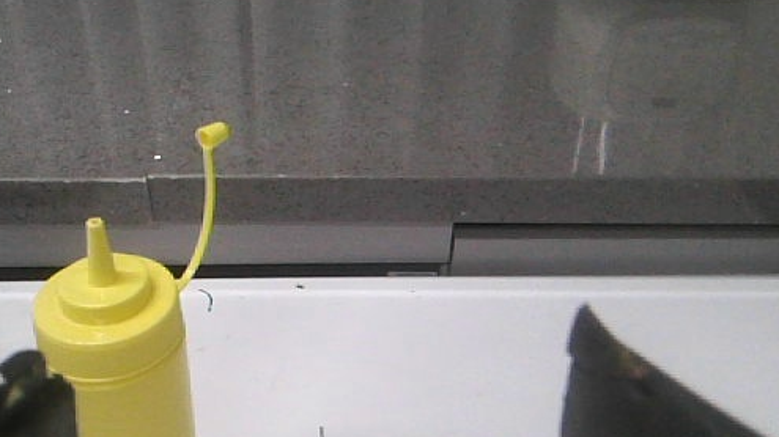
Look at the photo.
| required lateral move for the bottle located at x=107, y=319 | left |
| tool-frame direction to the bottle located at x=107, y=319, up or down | down |
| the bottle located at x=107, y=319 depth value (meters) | 0.31 |
